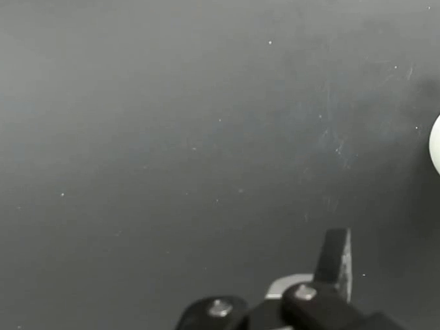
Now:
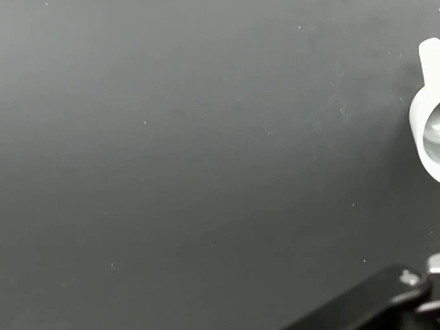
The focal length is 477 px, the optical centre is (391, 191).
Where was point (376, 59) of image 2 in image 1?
[379, 77]
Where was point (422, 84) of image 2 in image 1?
out of view
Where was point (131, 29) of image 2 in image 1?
[28, 63]
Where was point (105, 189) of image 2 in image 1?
[10, 291]
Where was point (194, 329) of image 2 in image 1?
out of view
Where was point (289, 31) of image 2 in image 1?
[257, 49]
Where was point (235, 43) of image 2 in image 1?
[181, 71]
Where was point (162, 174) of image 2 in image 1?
[92, 261]
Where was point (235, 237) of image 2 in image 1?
out of view
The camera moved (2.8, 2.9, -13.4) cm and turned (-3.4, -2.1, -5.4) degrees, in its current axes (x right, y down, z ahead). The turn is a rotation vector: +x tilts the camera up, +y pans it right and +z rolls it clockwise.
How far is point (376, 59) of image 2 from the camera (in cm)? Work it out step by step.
Same point in image 1: (379, 77)
Lens distortion: small
Corrected for the turn = (379, 77) rotated by (3.4, 2.1, 5.4) degrees = (409, 47)
Shift in x = 409 − 376 = 33 px
Pixels from centre = 409 − 391 = 18 px
Depth = (focal length × move right − pixels from centre × move ahead) / shift = (477 × 2.8 − 18 × (-13.4)) / 33 = (1335.6 − (-241.2)) / 33 = 1576.8 / 33 = 47.8 cm
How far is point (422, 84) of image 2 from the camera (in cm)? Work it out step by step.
Same point in image 1: out of view, so can't triangulate
Estimated depth ≈ 49.0 cm
